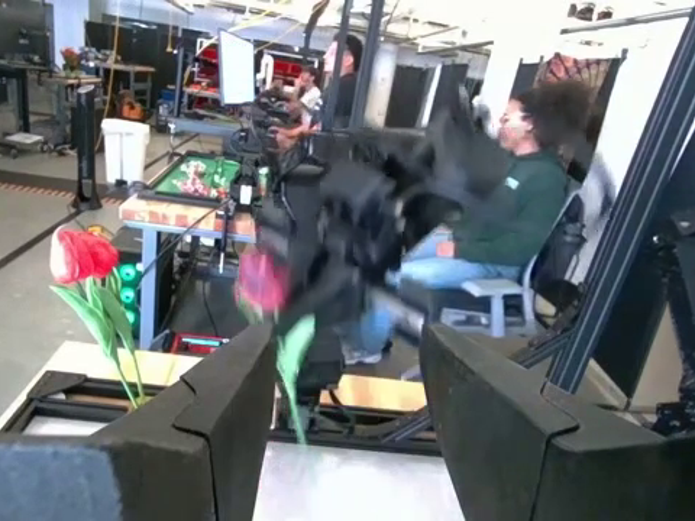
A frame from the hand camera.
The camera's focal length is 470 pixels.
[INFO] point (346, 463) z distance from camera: 26in.
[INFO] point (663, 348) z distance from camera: 132in.
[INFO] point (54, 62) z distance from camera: 183in.
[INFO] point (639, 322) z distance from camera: 97in.
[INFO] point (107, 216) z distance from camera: 143in.
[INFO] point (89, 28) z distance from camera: 183in.
